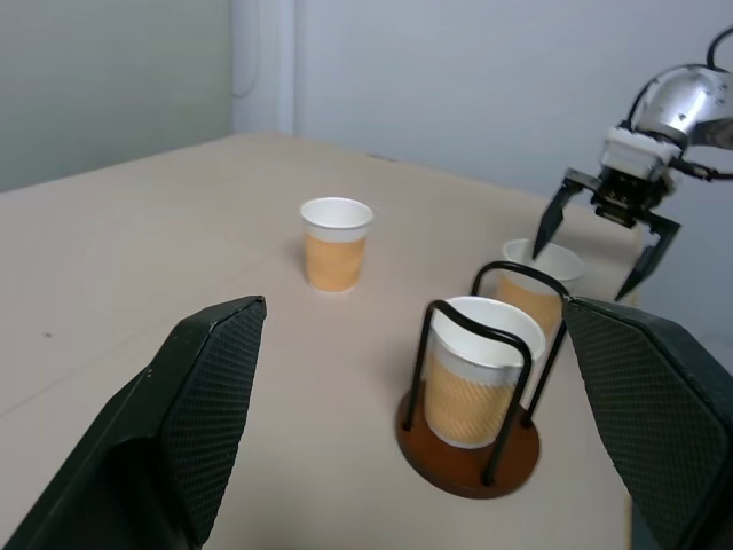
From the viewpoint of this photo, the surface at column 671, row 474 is 6.7cm away.
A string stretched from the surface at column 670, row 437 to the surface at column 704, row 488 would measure 0.8cm.
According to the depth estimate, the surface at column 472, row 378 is 26.8cm from the camera.
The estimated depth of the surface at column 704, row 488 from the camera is 6.1cm.
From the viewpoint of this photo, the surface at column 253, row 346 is 9.6cm away.
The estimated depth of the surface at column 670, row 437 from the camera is 6.7cm.
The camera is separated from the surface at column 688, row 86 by 37.8cm.
